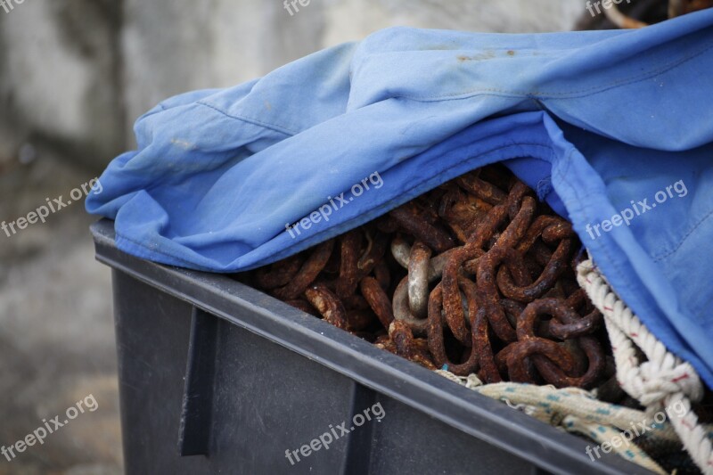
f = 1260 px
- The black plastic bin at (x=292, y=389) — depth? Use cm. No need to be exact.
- roughly 111 centimetres
